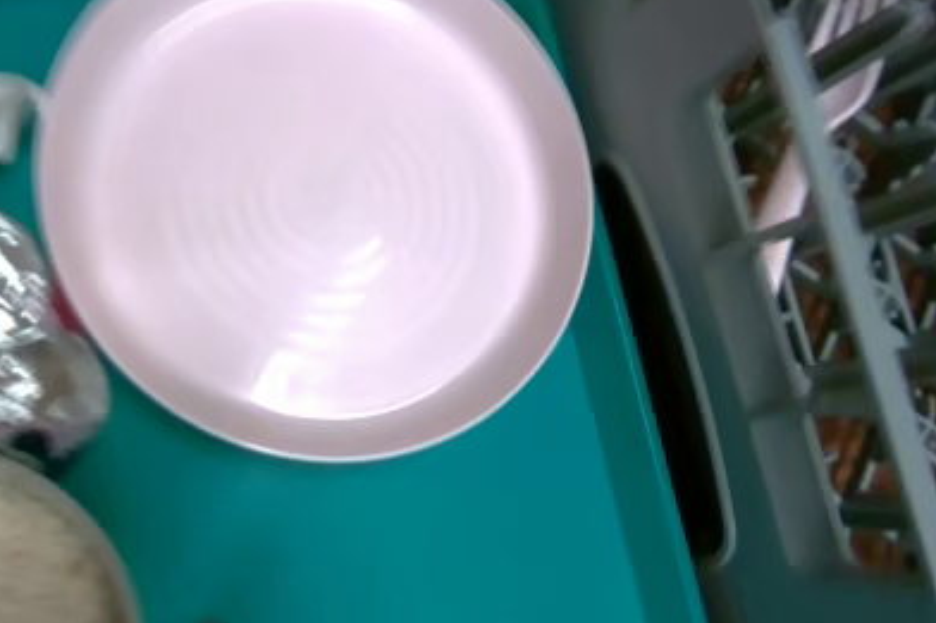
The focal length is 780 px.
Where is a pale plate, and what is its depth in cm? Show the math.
Pixel: (313, 194)
Edge pixels: (41, 207), (590, 207)
Apparent span = 590 − 41 = 549 px
True span ≈ 18.5 cm
Distance from the camera = focal length × true span / apparent span = 780 × 18.5 / 549 = 26.3 cm
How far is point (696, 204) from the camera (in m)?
0.25
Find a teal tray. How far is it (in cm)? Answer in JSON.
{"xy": [368, 566], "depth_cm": 26.4}
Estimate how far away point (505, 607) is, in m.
0.27
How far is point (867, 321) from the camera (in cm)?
20.3
